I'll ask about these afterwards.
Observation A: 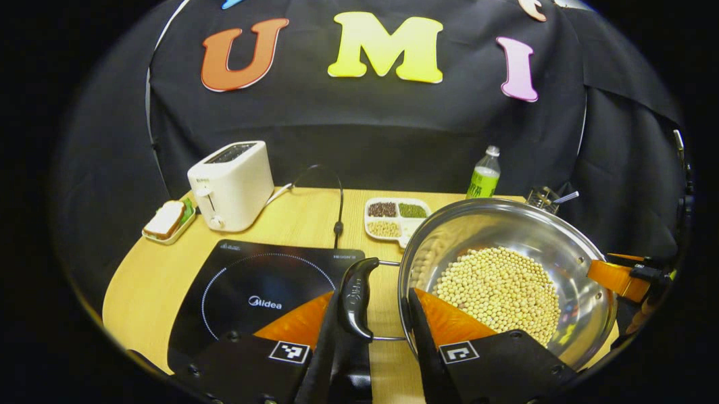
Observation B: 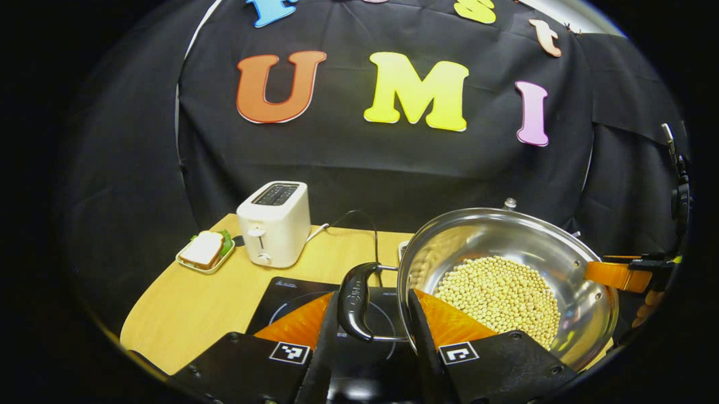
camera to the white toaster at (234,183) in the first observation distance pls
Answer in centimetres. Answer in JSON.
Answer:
{"value_cm": 37.0}
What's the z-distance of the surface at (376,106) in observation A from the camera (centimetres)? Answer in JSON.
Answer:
{"value_cm": 58.2}
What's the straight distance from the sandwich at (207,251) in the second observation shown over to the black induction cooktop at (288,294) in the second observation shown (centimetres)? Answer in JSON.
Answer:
{"value_cm": 26.0}
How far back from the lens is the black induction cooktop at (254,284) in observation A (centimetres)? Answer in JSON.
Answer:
{"value_cm": 25.5}
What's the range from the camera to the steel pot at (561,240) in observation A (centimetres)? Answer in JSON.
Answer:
{"value_cm": 17.6}
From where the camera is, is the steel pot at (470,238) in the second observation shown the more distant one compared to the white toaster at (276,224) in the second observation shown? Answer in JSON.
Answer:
{"value": false}
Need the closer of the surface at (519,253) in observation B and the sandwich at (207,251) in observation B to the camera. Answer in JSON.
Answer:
{"value": "surface at (519,253) in observation B"}
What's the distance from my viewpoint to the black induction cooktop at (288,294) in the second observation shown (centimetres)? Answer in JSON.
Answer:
{"value_cm": 33.5}
